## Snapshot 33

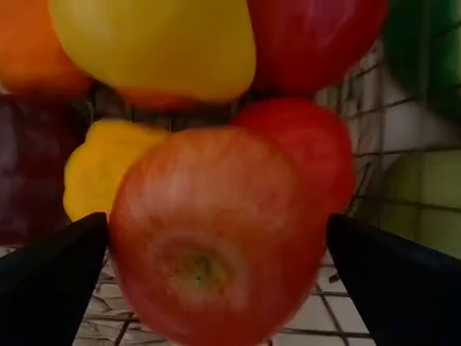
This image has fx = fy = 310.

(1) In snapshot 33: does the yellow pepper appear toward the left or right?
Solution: left
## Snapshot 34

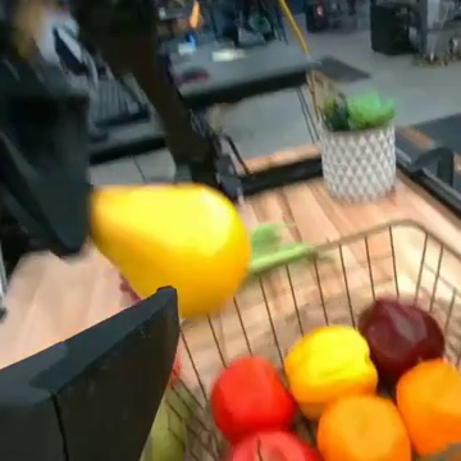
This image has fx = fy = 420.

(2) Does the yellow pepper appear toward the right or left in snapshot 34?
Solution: right
